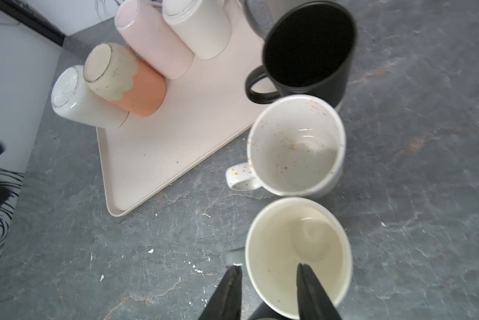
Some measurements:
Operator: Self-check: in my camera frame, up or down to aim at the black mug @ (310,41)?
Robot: Up
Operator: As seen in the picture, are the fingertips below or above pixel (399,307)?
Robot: Above
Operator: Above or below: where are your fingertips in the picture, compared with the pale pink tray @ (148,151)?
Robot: Below
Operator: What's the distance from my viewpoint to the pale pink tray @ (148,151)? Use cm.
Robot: 36.4 centimeters
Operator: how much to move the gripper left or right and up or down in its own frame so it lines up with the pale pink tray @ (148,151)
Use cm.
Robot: Left by 22.0 centimeters, down by 5.9 centimeters
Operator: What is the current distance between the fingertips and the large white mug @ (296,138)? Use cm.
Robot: 19.2 centimeters
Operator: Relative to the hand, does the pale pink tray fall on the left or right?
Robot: Left
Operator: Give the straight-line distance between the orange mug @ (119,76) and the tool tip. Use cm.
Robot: 36.4 centimeters
